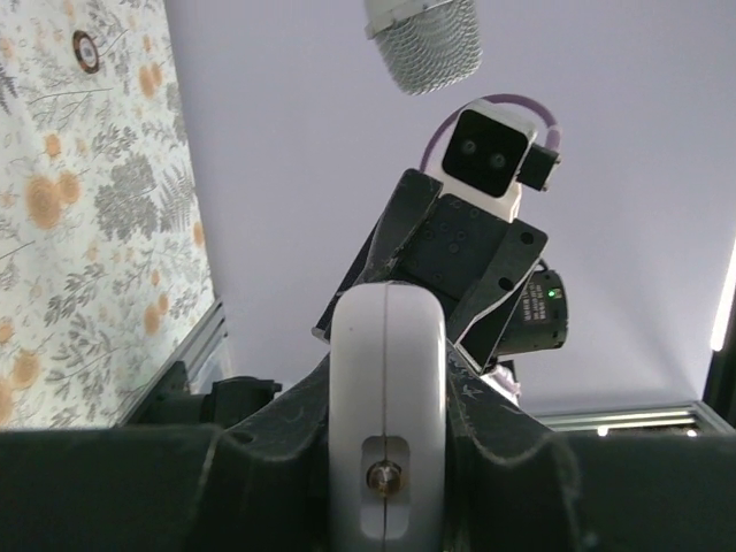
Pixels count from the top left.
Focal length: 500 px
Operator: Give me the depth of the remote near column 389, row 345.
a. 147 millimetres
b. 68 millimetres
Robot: b
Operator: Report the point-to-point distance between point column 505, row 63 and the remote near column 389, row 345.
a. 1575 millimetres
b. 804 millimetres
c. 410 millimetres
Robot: b
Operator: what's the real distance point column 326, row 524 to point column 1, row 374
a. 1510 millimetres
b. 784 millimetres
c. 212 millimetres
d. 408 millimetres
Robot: d
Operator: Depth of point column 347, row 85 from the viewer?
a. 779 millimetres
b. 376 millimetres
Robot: a
